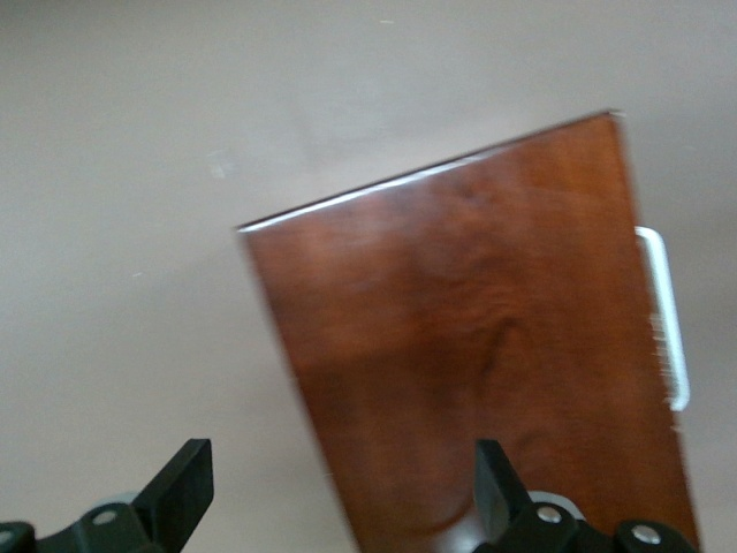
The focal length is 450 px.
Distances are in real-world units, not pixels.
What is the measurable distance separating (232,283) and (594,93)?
17.76 inches

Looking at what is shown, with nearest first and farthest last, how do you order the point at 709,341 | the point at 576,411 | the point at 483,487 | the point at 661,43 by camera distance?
the point at 483,487 → the point at 576,411 → the point at 661,43 → the point at 709,341

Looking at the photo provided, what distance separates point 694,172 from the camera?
1.591 feet

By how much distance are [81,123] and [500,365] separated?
50.2 cm

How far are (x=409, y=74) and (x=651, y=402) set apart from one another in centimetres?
37.9

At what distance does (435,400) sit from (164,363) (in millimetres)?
371

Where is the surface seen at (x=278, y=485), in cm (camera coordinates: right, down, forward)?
(-12.0, 26.0, 56.5)

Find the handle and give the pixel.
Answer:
[668,317]

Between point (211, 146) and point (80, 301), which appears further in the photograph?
point (80, 301)

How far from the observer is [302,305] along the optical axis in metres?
0.30

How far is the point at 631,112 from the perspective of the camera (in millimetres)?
475

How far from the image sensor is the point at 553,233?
0.959ft

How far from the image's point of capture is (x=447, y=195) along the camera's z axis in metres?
0.29

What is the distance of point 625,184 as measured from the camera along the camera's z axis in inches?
11.27

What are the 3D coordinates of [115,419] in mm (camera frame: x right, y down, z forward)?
(-320, 173, 552)

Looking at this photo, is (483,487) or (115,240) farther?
(115,240)

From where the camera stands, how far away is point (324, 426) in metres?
0.32

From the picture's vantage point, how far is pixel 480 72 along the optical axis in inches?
18.51
